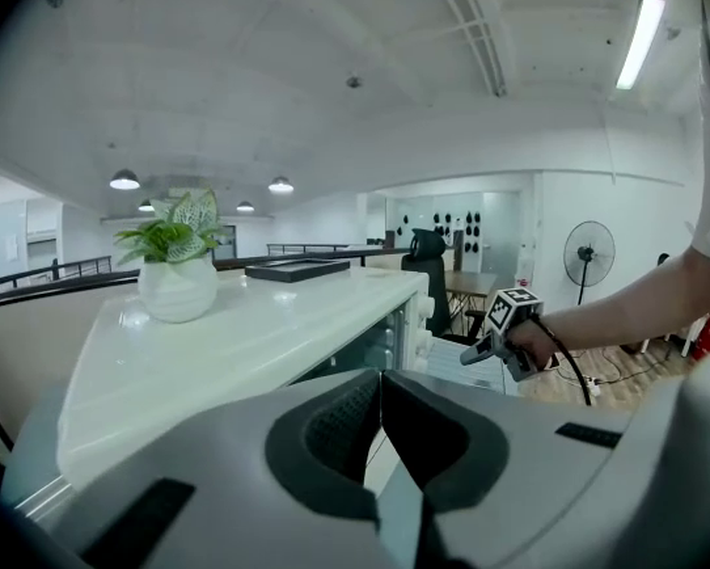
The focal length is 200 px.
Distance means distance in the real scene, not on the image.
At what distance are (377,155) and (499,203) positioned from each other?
9.868 feet

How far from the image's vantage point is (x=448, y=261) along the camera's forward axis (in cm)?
224.5

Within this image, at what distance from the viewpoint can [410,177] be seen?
309.8 cm

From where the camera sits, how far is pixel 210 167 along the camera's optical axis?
13.187 feet

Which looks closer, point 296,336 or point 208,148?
point 296,336

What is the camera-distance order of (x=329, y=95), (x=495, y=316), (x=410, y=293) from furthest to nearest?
1. (x=329, y=95)
2. (x=495, y=316)
3. (x=410, y=293)

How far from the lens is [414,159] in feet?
9.685

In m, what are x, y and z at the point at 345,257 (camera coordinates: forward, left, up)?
(1.058, 0.054, 0.144)

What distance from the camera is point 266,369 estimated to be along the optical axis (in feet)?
0.311

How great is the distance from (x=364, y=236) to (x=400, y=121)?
261.9 centimetres

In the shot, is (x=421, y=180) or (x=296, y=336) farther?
(x=421, y=180)

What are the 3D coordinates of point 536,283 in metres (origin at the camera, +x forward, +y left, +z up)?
(2.191, -2.615, -0.029)

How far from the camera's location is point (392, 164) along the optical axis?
3251mm

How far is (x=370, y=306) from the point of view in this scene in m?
0.188

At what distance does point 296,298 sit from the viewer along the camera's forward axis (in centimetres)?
20.7

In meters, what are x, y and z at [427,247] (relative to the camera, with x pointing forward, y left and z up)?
(1.048, -0.407, 0.209)

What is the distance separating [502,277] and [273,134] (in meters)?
6.013

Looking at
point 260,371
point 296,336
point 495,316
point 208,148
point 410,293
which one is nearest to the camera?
point 260,371

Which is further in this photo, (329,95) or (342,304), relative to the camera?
(329,95)

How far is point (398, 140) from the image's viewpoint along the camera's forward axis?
3.032 meters

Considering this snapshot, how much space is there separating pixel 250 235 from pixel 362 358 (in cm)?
690.1

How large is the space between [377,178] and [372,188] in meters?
0.215

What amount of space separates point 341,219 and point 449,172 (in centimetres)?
289.4
